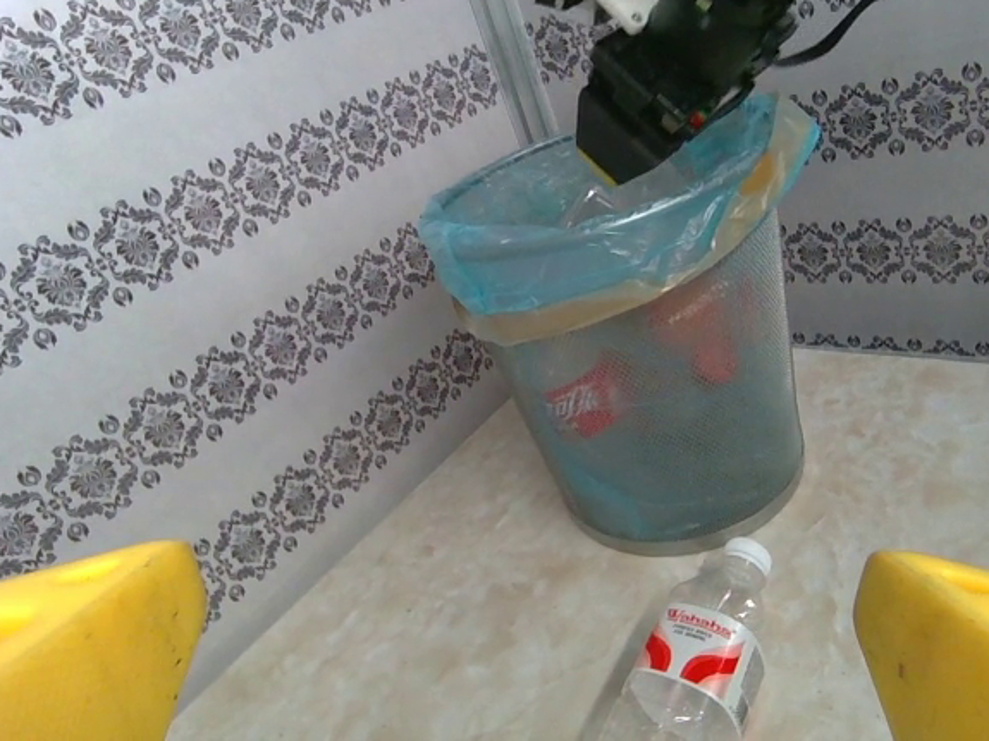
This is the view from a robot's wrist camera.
Give the straight-line distance between the bottle at [697, 657] and the tool tip. Tell me briefly.
=> The gap from the gripper tips to the bottle at [697, 657] is around 12.9in.
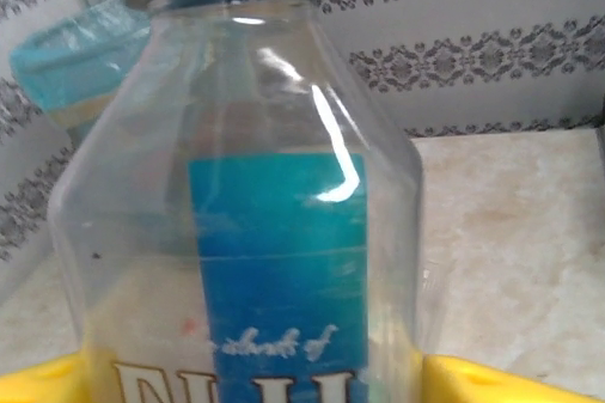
Give the straight-line distance between the Fiji bottle at [250, 273] and the tool tip. Tell me briefly.
=> The gap from the gripper tips to the Fiji bottle at [250, 273] is around 1.6in.
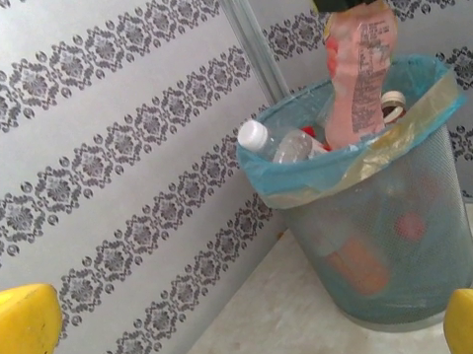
Give the straight-line distance between the bin at [385, 250] and the tool tip. Tell me briefly.
=> The gap from the gripper tips to the bin at [385, 250] is around 15.1in.
